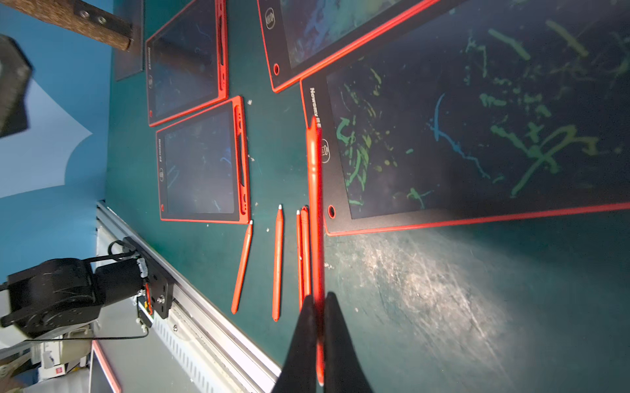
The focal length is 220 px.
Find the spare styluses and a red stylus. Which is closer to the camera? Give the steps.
Spare styluses: at (277, 266), depth ≈ 23.7 cm
Red stylus: at (315, 204), depth ≈ 8.3 cm
Depths: 8.3 < 23.7
Closer to the camera: red stylus
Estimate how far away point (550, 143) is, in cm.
12.5
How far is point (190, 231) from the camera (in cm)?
33.8
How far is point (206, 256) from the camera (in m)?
0.316
